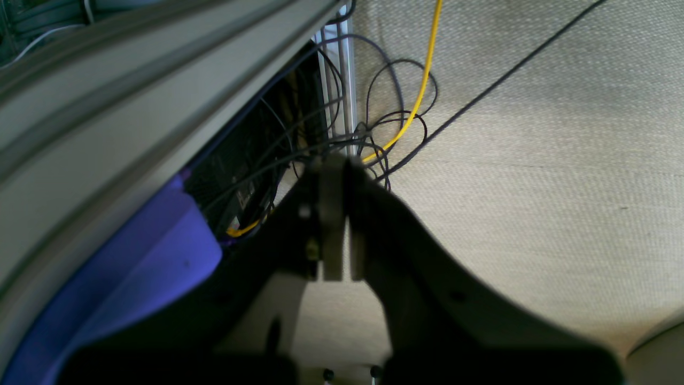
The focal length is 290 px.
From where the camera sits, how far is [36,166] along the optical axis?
9.5cm

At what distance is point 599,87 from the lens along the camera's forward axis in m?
0.57

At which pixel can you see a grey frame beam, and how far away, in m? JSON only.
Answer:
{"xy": [133, 90], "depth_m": 0.130}

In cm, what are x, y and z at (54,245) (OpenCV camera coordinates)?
(-10.2, 1.9, 10.2)

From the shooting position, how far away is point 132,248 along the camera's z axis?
12.0cm

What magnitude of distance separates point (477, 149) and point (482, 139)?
3.0 centimetres

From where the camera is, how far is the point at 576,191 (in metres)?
0.73

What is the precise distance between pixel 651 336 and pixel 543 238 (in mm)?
717

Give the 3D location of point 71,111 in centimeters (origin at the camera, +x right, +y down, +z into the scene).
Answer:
(-10.5, -3.2, 11.2)

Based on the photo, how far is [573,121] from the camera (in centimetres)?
62.2

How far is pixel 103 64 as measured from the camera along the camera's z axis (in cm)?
12.2

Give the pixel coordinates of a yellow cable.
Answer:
(424, 80)

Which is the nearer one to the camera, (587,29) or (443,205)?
(587,29)

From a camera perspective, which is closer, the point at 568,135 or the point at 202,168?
the point at 202,168

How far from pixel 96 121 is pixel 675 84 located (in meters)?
0.87

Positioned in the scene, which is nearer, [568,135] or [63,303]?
[63,303]

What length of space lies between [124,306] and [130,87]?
0.307ft

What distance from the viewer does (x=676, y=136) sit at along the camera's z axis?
605 millimetres

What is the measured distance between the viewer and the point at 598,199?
0.74 metres
